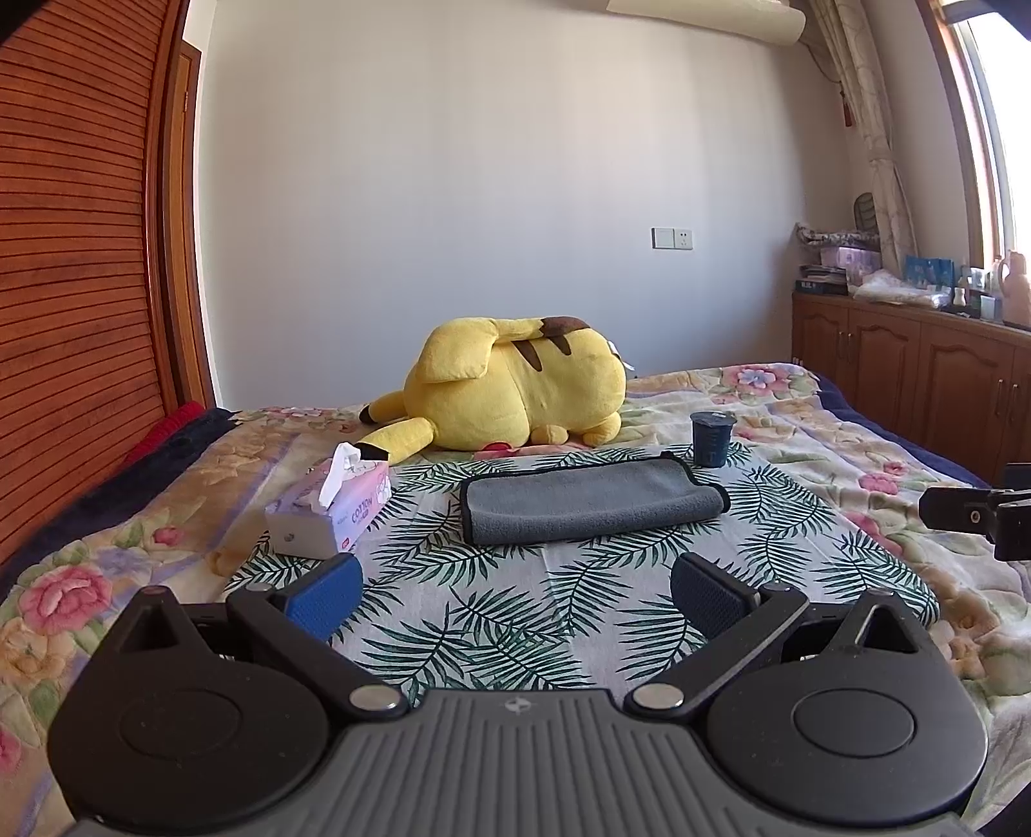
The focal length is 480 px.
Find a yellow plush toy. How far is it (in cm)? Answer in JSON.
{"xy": [516, 400], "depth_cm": 79.0}
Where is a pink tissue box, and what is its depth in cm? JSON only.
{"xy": [332, 509], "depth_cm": 44.6}
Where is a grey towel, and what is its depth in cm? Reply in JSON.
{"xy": [590, 506], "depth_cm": 53.3}
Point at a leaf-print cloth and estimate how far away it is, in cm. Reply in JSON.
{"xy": [516, 619], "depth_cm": 37.0}
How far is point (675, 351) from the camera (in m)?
1.843
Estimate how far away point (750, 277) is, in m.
1.747
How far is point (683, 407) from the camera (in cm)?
97.0
